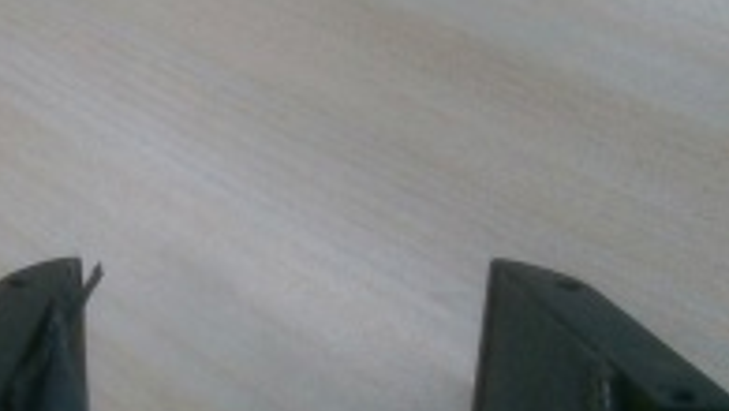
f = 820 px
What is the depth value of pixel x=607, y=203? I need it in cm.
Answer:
14.3 centimeters
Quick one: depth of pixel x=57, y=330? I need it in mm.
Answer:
79 millimeters
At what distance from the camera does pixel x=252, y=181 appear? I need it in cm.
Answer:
14.6 centimeters
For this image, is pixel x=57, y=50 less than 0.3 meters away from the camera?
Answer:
Yes
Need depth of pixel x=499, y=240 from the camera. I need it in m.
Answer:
0.140 meters
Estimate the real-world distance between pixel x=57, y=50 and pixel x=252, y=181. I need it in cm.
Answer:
5.4 centimeters
